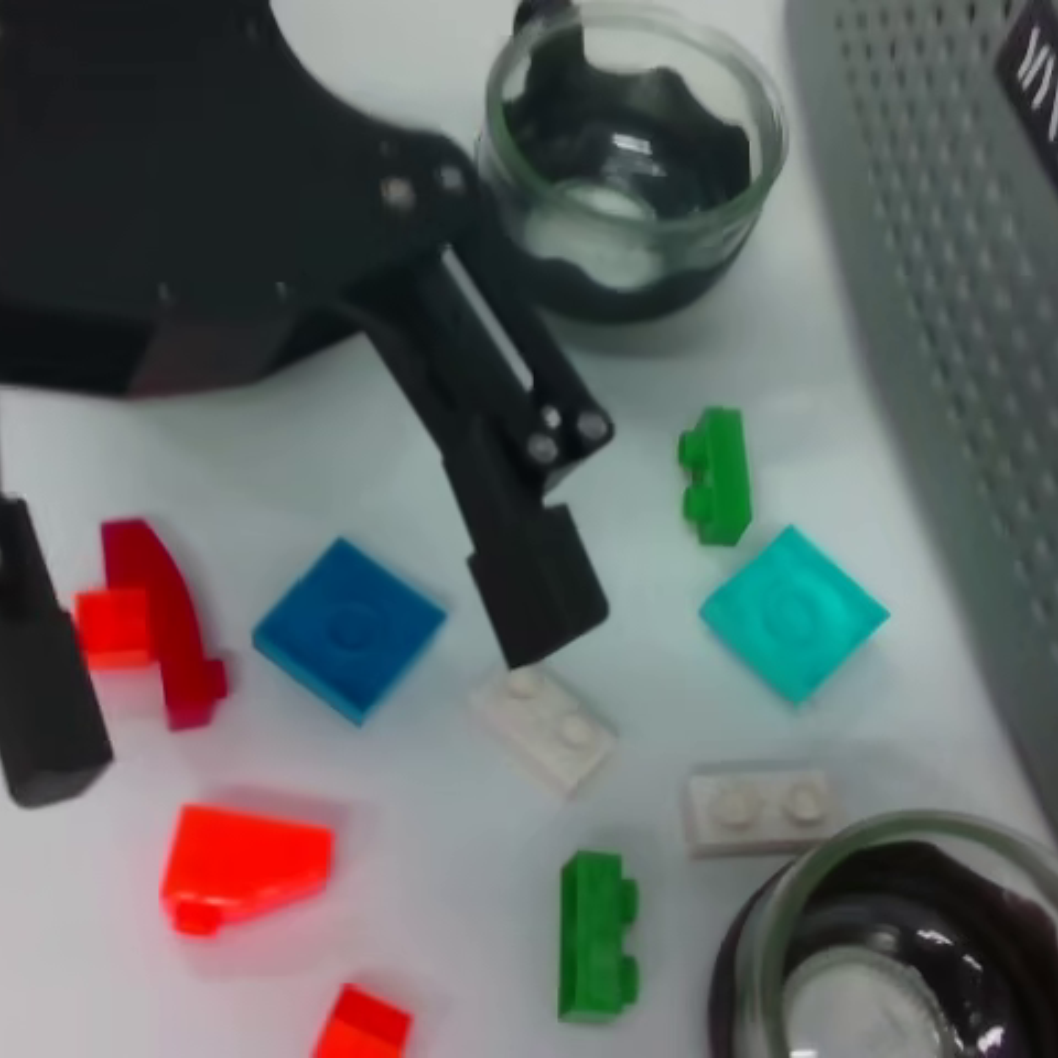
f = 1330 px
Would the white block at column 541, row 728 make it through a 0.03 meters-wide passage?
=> yep
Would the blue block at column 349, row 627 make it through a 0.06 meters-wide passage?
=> yep
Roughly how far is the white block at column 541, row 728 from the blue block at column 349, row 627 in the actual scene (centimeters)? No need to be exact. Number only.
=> 5
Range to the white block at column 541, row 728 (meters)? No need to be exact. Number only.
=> 0.30
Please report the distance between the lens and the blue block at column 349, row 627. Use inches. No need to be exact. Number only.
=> 12
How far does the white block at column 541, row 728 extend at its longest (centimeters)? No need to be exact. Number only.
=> 3
